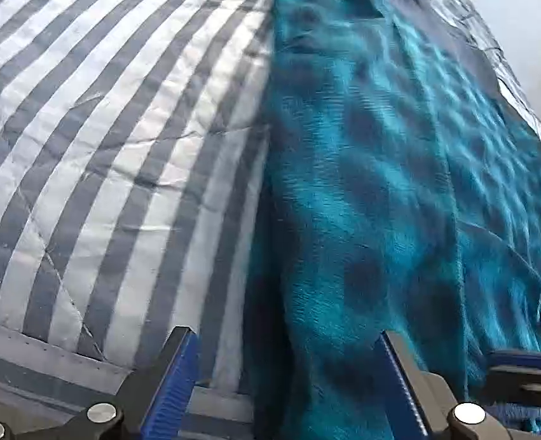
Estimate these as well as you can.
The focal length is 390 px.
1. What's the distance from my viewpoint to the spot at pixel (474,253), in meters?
Roughly 0.278 m
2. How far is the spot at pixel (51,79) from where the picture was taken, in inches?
Roughly 6.4 in
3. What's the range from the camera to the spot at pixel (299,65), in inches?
Roughly 9.6 in
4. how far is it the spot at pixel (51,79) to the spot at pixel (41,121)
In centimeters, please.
Roughly 2.7 cm
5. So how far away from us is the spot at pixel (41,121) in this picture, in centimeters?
Roughly 15.1 cm
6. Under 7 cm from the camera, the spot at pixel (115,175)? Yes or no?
No
